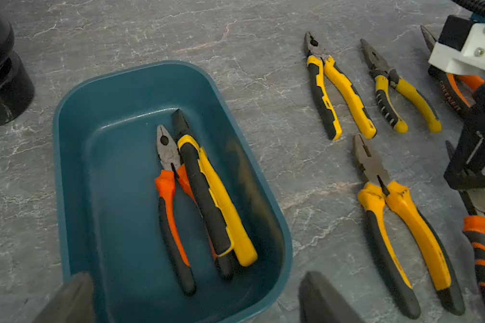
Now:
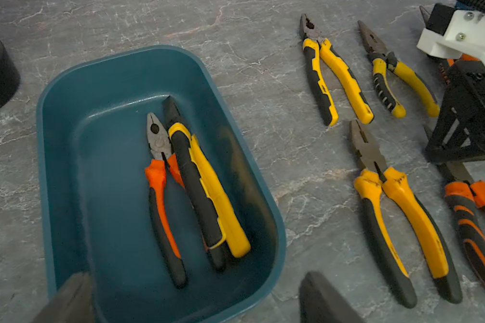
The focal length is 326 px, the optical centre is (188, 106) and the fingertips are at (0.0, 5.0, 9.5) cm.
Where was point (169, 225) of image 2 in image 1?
[178, 234]
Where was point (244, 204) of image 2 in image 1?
[251, 214]
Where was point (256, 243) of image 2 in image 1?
[263, 252]
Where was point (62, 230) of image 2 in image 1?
[76, 238]
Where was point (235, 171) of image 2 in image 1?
[242, 182]
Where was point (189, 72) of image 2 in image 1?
[198, 86]
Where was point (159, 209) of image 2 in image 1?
[168, 218]
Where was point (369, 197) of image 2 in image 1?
[373, 210]
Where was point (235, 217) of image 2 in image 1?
[243, 227]
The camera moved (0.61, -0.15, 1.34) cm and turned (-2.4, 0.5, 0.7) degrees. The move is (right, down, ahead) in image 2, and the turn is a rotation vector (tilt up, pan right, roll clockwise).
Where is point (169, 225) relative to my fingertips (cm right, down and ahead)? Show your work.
Same point in image 1: (178, 234)
Lens distortion: small
With the camera's turn undone = (178, 234) rotated by (2.4, -0.5, -0.7) degrees = (177, 219)
Shift in x = 177 - 169 = 8 px, too small to triangulate
Estimated depth: about 28.5 cm
Right of the camera: about -1.7 cm
Down from the camera: about 9.8 cm
Offset = (right, down, depth) - fingertips = (-1.7, 9.8, 28.5) - (0.0, 5.0, 9.5) = (-1.7, 4.8, 19.0) cm
Would closing now pinch that exact spot? no
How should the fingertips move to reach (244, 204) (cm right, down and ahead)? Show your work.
Same point in image 1: (251, 214)
Lens distortion: small
With the camera's turn undone = (251, 214) rotated by (2.4, -0.5, -0.7) degrees = (248, 198)
Shift in y = 198 - 204 = -6 px, too small to triangulate
Estimated depth: about 28.4 cm
Right of the camera: about 4.9 cm
Down from the camera: about 8.0 cm
Offset = (right, down, depth) - fingertips = (4.9, 8.0, 28.4) - (0.0, 5.0, 9.5) = (4.9, 3.0, 18.9) cm
Would closing now pinch that exact spot? no
